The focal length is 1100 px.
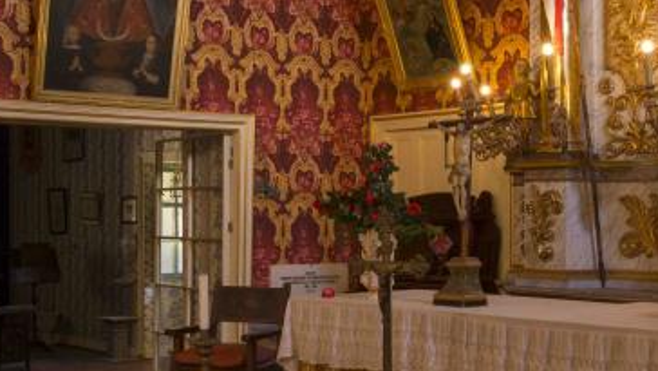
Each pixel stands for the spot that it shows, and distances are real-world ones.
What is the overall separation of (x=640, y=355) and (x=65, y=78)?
539cm

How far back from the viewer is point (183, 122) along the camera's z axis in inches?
371

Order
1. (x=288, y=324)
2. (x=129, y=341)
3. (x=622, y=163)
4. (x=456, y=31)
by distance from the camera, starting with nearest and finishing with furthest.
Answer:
(x=288, y=324)
(x=622, y=163)
(x=456, y=31)
(x=129, y=341)

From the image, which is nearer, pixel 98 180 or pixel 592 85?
pixel 592 85

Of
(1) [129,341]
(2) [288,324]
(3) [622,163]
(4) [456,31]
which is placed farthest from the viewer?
(1) [129,341]

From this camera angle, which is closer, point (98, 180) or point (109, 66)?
point (109, 66)

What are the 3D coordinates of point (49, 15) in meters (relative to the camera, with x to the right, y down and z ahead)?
(-2.18, -1.33, 8.42)

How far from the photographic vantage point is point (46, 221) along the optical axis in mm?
14487

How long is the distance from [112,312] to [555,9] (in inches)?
269

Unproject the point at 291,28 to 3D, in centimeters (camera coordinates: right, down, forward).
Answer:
(-35, -148, 1028)

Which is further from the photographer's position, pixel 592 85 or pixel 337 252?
pixel 337 252

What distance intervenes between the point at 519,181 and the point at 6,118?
158 inches

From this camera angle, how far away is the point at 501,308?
5809mm

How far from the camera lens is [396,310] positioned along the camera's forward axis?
5.88m

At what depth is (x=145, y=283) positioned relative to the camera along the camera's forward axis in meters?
12.1

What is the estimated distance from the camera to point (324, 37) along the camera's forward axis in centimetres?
1052

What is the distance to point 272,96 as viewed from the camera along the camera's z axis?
1013 centimetres

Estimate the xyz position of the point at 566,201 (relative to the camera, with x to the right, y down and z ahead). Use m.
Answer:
(1.75, 0.12, 8.29)

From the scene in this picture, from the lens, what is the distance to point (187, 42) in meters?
9.42

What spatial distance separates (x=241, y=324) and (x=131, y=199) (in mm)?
3521

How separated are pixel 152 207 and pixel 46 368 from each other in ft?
6.91

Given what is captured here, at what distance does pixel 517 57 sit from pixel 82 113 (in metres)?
3.61

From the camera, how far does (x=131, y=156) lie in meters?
12.6
